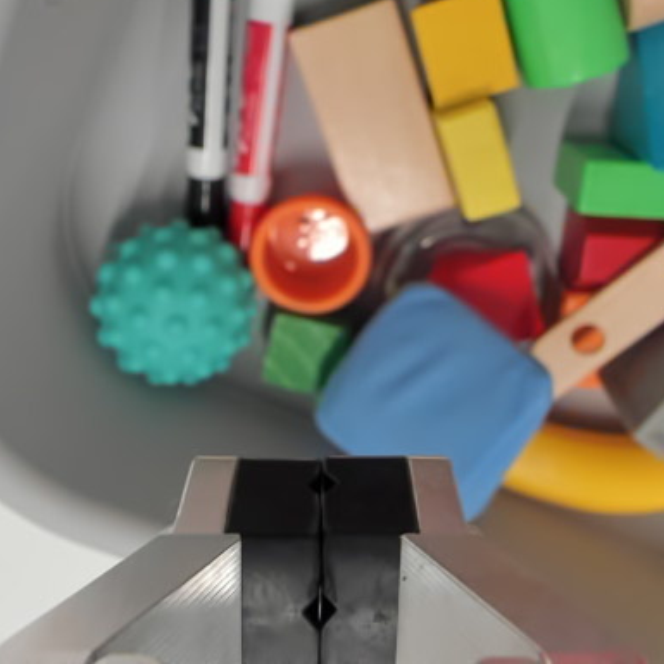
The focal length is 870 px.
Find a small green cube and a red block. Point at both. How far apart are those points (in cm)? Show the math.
Small green cube: at (602, 181), depth ≈ 34.6 cm
Red block: at (494, 283), depth ≈ 36.4 cm
Offset in the image plane ≈ 5.7 cm
Depth offset = 36.4 - 34.6 = 1.8 cm
Distance = sqrt(offset in the image plane^2 + depth offset^2) = sqrt(5.7^2 + 1.8^2) = 6.0 cm
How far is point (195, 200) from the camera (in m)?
0.376
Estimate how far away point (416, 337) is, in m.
0.342
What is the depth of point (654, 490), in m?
0.395
